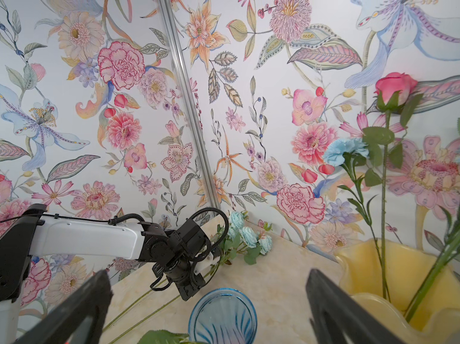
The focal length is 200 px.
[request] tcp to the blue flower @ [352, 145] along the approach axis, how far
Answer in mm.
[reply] around 274 millimetres
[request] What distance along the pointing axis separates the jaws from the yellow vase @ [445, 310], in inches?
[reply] around 2.9 inches
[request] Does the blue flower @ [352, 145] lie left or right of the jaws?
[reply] right
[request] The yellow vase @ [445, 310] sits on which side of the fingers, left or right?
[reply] right
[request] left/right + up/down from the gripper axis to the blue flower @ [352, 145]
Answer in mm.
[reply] right: 253 millimetres / down: 32 millimetres
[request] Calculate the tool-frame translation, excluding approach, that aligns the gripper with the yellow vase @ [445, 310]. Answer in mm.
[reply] right: 264 millimetres / down: 143 millimetres
